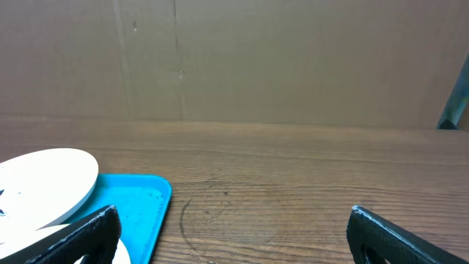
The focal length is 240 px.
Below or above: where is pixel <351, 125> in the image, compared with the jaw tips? In the image, pixel <351, 125> is above the jaw tips.
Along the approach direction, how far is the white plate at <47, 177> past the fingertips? Still 9.7 inches.
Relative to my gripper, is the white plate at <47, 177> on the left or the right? I'm going with left.
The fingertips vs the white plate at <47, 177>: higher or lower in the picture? The fingertips are lower in the picture.
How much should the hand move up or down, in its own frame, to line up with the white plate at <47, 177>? Move 6.2 inches down.
